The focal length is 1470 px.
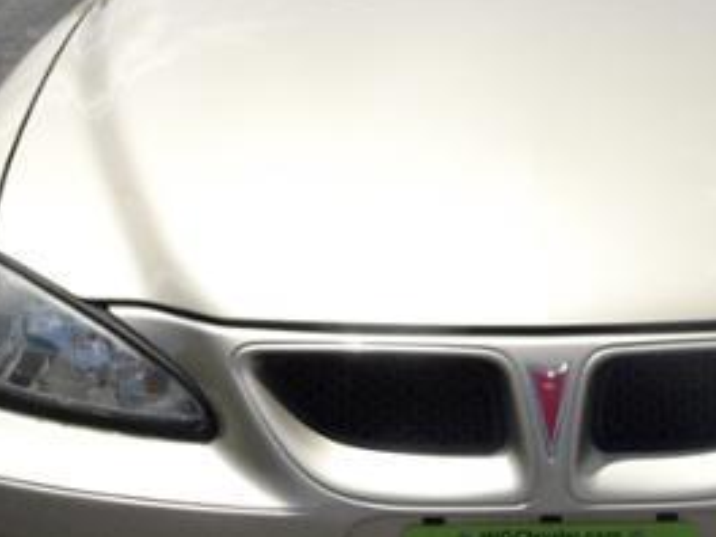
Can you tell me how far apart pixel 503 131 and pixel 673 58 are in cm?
43

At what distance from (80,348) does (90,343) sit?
0.05ft

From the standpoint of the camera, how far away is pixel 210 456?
1.78 meters

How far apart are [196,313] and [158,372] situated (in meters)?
0.09

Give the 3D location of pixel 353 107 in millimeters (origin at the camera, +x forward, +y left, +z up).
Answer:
(2196, 4, 237)

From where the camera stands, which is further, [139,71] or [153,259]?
[139,71]

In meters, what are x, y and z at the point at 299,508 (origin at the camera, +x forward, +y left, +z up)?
(1.71, 0.07, -0.28)

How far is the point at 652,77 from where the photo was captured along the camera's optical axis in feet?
7.44

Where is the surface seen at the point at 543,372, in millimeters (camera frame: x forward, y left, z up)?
(1683, -214, -120)

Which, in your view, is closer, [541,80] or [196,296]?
[196,296]

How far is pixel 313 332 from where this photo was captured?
1747mm

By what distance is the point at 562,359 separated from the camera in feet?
5.53

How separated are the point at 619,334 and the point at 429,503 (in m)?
0.30

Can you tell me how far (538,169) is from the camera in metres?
1.97

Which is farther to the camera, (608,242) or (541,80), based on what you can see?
(541,80)

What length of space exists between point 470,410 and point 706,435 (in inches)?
11.2

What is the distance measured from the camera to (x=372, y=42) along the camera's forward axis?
2.46m

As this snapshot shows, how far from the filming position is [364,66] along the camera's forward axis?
7.70ft

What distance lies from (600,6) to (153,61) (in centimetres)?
79

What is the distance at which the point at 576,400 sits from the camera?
1.68 metres

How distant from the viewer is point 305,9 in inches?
105
